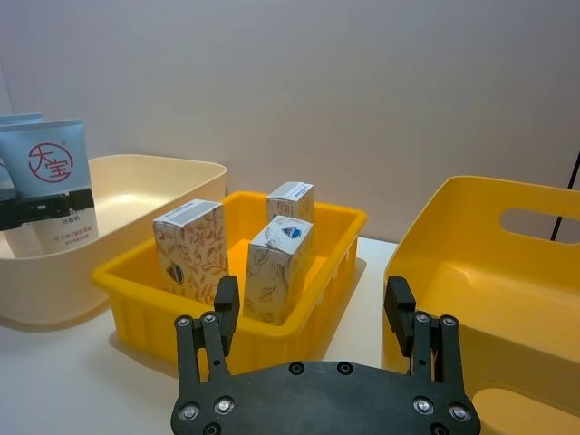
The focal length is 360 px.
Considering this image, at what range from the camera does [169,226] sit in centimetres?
30.2

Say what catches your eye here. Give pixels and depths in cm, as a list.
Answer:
- cartons (277, 267): 26.6 cm

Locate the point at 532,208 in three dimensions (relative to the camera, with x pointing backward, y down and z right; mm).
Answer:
(-384, -9, 262)

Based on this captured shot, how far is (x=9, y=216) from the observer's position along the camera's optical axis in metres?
0.299

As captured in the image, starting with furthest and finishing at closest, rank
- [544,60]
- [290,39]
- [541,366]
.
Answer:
[290,39]
[544,60]
[541,366]

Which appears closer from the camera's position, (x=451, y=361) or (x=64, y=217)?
(x=451, y=361)

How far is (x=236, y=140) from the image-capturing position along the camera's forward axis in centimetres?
55.4

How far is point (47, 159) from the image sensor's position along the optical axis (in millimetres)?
333

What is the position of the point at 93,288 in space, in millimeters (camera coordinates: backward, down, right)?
(-339, 68, -189)

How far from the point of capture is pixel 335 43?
0.448 m

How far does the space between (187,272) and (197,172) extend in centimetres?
30.9

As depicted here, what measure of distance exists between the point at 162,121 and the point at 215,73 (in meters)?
0.135

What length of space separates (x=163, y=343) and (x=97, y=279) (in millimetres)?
72

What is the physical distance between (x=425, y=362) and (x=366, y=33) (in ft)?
1.345

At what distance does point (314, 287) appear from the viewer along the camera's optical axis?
27.4 cm

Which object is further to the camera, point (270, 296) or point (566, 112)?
point (566, 112)

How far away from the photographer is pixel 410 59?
42.3cm

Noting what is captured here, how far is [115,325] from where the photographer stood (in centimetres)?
30.6
